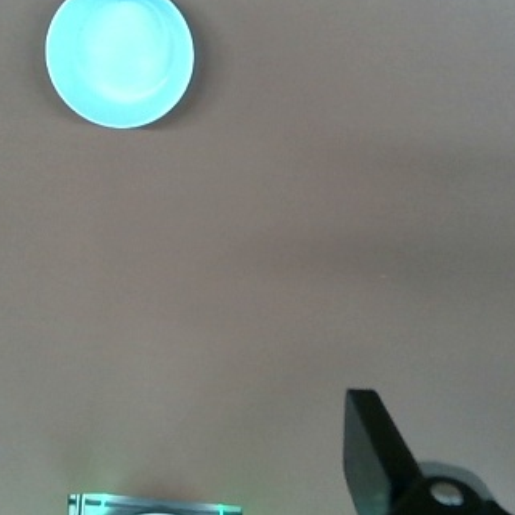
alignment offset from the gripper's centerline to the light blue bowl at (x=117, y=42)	6.5 centimetres to the left, then 13.2 centimetres up
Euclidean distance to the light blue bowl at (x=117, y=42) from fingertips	42.2 centimetres
